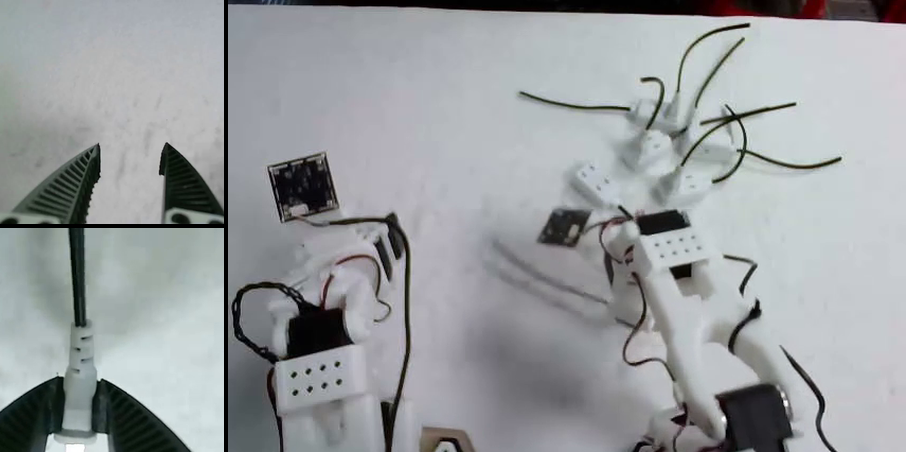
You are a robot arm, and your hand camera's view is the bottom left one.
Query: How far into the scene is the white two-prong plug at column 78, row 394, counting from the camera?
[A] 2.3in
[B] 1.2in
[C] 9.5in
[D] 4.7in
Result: [D]
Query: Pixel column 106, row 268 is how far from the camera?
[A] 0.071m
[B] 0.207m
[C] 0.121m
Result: [C]
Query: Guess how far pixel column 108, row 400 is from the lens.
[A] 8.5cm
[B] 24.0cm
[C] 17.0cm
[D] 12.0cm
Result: [D]
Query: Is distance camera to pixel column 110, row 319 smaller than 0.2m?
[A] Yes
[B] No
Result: [A]
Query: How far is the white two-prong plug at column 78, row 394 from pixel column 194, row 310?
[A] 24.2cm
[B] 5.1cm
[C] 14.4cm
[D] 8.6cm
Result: [B]
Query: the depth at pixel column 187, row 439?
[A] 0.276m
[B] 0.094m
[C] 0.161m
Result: [C]
